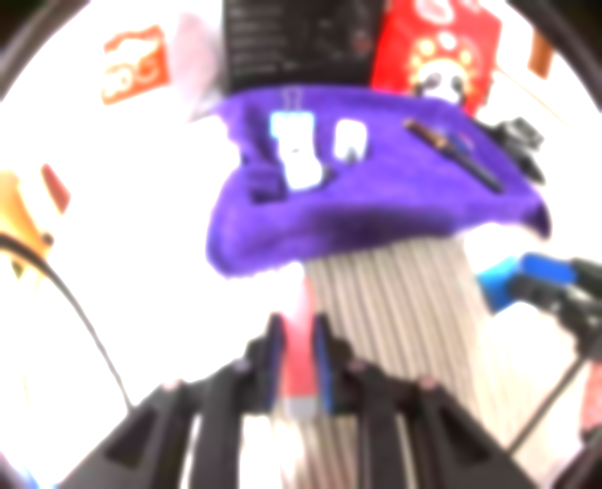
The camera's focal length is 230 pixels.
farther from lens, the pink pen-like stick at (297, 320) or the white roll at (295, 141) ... The white roll.
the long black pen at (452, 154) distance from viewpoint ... 20.3 centimeters.
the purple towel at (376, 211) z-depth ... 12.7 centimeters.
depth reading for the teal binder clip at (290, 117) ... 19.9 centimeters.
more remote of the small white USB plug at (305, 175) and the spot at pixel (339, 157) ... The spot at pixel (339, 157).
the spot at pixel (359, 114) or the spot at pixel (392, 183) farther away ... The spot at pixel (359, 114).
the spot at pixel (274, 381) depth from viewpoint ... 7.6 centimeters.
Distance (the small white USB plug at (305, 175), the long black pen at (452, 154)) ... 19.2 centimeters.
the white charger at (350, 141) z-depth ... 17.5 centimeters.
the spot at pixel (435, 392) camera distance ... 5.8 centimeters.
